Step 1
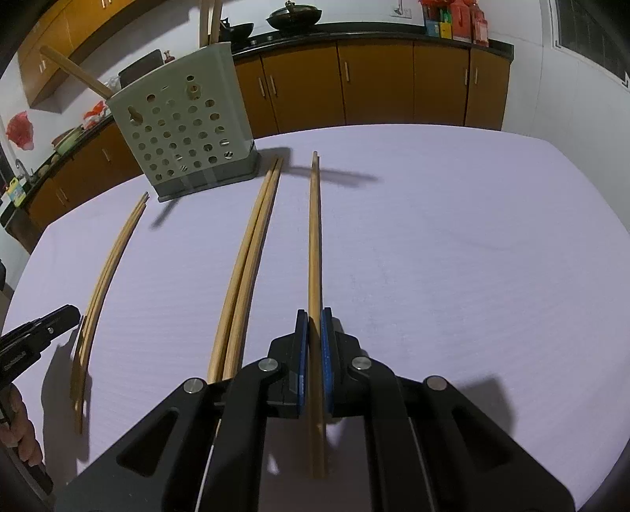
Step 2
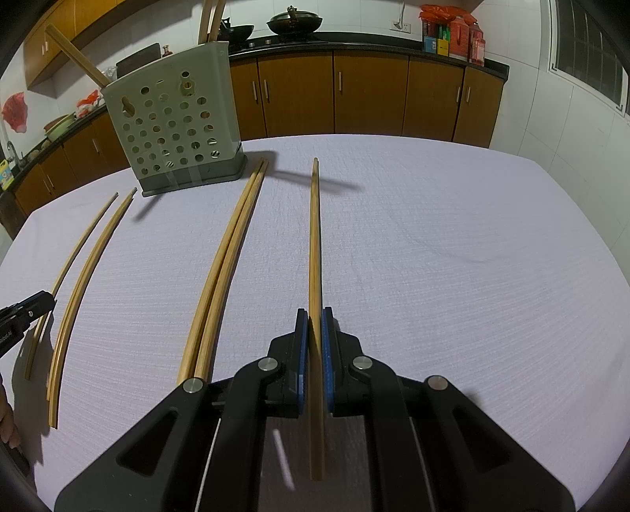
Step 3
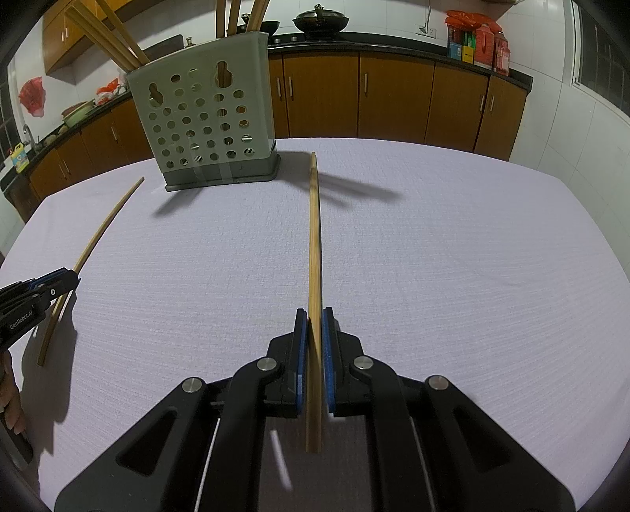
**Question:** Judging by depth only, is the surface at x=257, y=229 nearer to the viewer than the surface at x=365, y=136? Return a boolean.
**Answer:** True

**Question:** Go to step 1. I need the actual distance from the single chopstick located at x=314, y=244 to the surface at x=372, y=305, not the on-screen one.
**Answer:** A string stretched from the single chopstick located at x=314, y=244 to the surface at x=372, y=305 would measure 5.9 cm.

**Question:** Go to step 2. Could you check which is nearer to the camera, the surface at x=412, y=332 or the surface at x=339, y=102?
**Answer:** Of the surface at x=412, y=332 and the surface at x=339, y=102, the camera is closer to the surface at x=412, y=332.

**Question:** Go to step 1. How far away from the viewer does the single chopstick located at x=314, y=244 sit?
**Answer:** Along the camera's viewing axis, the single chopstick located at x=314, y=244 is 16.6 cm out.

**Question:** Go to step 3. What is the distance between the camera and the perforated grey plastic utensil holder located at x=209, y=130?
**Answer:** Relative to the camera, the perforated grey plastic utensil holder located at x=209, y=130 sits at a depth of 18.7 cm.

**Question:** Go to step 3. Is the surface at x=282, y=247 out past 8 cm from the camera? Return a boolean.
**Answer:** True

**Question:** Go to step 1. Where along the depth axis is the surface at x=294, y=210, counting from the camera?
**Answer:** The surface at x=294, y=210 sits 19.6 cm from the camera.

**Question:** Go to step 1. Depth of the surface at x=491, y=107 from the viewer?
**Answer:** The camera sees the surface at x=491, y=107 at a depth of 105.3 cm.

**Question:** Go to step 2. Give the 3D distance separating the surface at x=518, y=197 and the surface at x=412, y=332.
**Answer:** As the crow flies, the surface at x=518, y=197 to the surface at x=412, y=332 is 24.5 cm.

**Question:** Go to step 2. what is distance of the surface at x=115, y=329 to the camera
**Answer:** The scene depth at the surface at x=115, y=329 is 12.6 cm.

